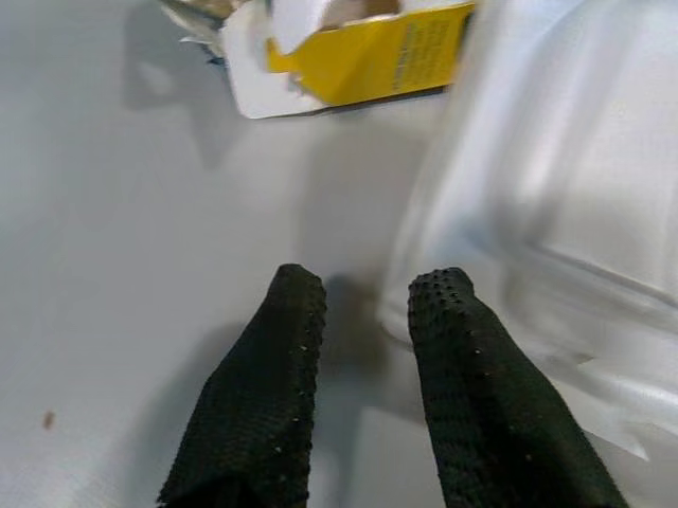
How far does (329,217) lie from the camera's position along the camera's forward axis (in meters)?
0.132

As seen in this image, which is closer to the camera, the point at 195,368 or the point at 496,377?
the point at 496,377

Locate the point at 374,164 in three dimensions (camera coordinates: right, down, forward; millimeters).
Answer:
(12, -27, 141)

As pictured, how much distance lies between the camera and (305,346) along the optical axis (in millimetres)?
71

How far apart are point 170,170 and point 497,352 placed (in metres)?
0.110

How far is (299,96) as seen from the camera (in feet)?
0.457

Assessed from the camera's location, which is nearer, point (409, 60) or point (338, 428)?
point (338, 428)

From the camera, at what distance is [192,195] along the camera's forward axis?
13.1 centimetres

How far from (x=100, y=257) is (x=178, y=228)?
0.073ft

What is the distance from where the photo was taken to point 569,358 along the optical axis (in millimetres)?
100

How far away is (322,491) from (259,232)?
0.071 metres

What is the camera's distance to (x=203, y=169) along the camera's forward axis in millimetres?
135

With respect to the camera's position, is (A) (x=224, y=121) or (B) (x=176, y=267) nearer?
(B) (x=176, y=267)

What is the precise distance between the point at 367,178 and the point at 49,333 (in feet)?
0.325

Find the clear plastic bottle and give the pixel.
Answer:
(551, 180)

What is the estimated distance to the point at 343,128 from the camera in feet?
0.484

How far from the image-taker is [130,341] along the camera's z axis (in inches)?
4.35

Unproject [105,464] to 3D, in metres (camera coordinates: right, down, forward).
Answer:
(-0.054, 0.050, 0.099)
